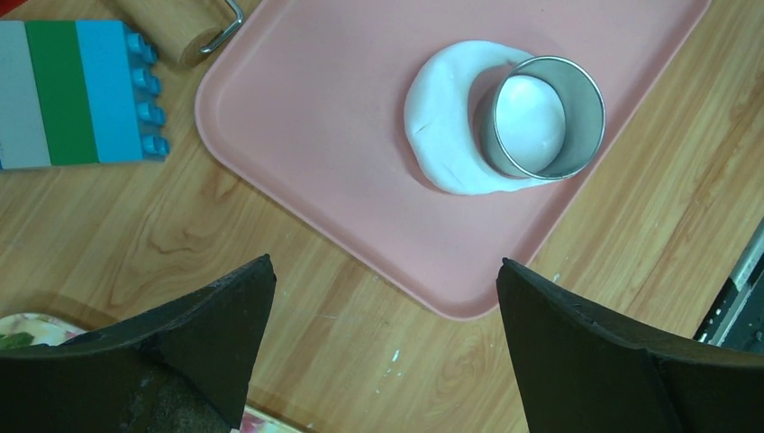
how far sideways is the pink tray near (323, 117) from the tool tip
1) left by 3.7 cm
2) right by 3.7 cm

1

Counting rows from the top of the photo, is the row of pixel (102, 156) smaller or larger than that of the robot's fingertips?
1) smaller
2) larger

1

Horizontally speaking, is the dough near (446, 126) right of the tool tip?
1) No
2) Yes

2

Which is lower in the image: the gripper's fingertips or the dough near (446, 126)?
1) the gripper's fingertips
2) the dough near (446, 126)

1

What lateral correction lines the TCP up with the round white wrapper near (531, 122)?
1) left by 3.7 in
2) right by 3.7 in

2

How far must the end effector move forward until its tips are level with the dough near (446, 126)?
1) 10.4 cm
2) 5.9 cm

1

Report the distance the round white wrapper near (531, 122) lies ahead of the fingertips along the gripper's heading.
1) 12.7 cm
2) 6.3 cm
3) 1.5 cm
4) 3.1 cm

1

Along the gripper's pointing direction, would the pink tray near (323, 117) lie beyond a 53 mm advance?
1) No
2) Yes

2

